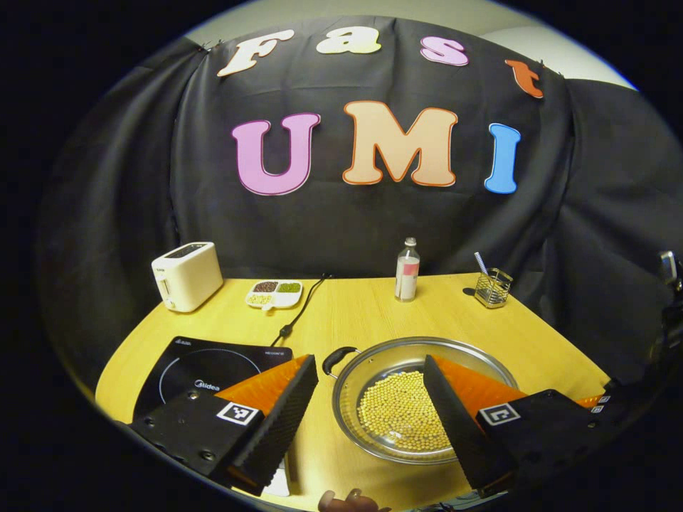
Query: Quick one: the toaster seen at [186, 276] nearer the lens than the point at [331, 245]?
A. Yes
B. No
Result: A. Yes
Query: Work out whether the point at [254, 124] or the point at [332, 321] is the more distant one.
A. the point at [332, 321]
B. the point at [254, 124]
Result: B. the point at [254, 124]
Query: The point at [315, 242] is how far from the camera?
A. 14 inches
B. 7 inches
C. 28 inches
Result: C. 28 inches
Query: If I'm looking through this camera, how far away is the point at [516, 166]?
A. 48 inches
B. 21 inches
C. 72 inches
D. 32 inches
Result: B. 21 inches
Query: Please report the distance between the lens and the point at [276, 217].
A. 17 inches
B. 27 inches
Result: B. 27 inches
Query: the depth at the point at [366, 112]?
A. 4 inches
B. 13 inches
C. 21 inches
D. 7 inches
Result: C. 21 inches
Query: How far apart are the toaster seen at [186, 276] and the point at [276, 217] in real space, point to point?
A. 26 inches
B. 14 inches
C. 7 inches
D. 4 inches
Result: B. 14 inches
